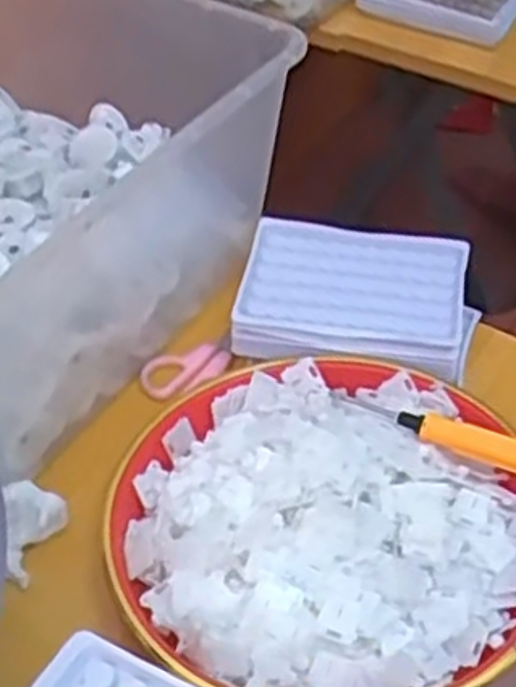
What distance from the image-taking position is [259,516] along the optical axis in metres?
0.462

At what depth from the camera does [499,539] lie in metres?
0.474

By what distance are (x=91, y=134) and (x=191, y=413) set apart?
0.741ft

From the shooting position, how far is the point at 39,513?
496 mm

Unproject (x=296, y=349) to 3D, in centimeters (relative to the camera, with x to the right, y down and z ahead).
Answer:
(2.2, 0.5, 56.8)

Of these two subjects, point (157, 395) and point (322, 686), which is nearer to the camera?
point (322, 686)

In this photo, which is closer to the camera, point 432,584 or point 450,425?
point 432,584

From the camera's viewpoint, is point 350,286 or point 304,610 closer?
point 304,610

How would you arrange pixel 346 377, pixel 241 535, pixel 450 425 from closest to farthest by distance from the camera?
pixel 241 535 → pixel 450 425 → pixel 346 377

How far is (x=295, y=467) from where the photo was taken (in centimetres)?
47.9

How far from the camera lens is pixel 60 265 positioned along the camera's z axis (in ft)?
1.725

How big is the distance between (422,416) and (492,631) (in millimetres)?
127

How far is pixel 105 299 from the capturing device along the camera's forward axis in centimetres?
55.2

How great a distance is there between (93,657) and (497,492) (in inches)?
8.82

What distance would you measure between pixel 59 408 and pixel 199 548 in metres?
0.118

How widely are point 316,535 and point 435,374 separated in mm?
145

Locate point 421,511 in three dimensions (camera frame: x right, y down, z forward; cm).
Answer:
(8.0, 8.2, 47.4)

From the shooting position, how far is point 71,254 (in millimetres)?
529

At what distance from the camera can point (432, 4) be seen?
2.828ft

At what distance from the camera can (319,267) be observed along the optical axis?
0.608 m

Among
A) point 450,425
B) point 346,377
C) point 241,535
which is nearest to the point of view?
point 241,535

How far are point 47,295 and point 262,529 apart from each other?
168 mm

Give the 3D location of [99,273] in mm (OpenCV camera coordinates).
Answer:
(-84, -35, 551)
